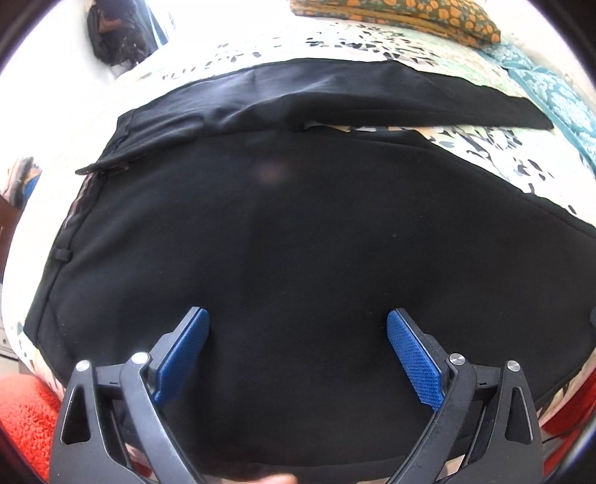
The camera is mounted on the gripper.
Input: What's the z-distance of the spot at pixel <331, 116> from the camera? Measure in centimetres. Answer in a sentence.
Output: It's about 15.6 centimeters away.
Input: What distance separates the spot at pixel <350, 60> from the camera? Measure in centimetres. Tell me briefly.
Output: Approximately 25.8 centimeters.
Input: The spot at pixel <136, 410> or the spot at pixel <430, 349>, which one's closer? Answer in a sentence.
Output: The nearer one is the spot at pixel <136, 410>.
Input: Which one is more distant from the lens: the spot at pixel <332, 438> or the spot at pixel <125, 232>? Answer in a sentence.
Output: The spot at pixel <125, 232> lies farther out.
Input: Estimate the camera's range to the spot at pixel <104, 272>. Measure in centimetres. Answer in a sentence.
Output: It's 11.3 centimeters away.
Input: distance from the spot at pixel <104, 272> to the spot at pixel <350, 60>? Measure in centimetres. Tell me briefly.
Output: Roughly 39.7 centimeters in a straight line.
